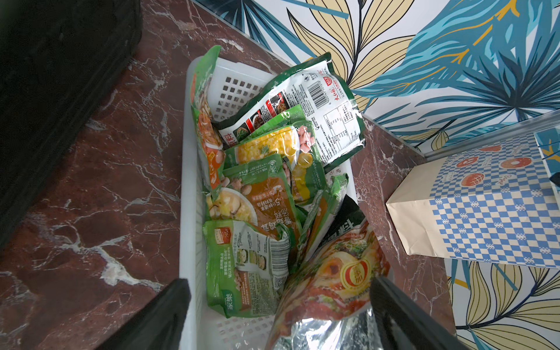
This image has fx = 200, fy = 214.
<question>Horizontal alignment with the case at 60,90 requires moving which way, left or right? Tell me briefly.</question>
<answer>Easy: left.</answer>
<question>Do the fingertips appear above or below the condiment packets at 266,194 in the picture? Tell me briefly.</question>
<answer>The fingertips appear below the condiment packets at 266,194 in the picture.</answer>
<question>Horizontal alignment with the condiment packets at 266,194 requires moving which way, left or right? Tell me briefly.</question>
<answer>Easy: left.</answer>
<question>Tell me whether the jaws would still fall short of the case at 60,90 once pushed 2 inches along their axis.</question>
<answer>Yes</answer>
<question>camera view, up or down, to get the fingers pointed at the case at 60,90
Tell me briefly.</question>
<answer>Nudge it up.</answer>
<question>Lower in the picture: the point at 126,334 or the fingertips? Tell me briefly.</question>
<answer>The point at 126,334 is lower in the picture.</answer>
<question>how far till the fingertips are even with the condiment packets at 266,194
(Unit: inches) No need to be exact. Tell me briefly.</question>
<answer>Still 7 inches.</answer>
